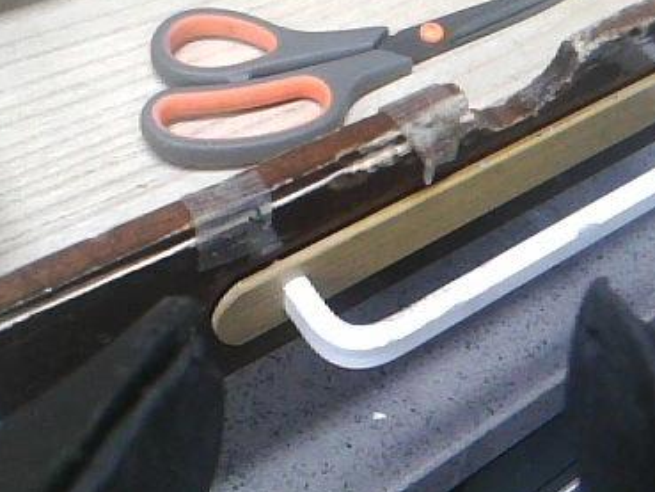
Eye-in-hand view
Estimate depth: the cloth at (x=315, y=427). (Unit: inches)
I can't spot any cloth.
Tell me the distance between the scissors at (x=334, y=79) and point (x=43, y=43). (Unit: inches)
Approximately 4.6 inches
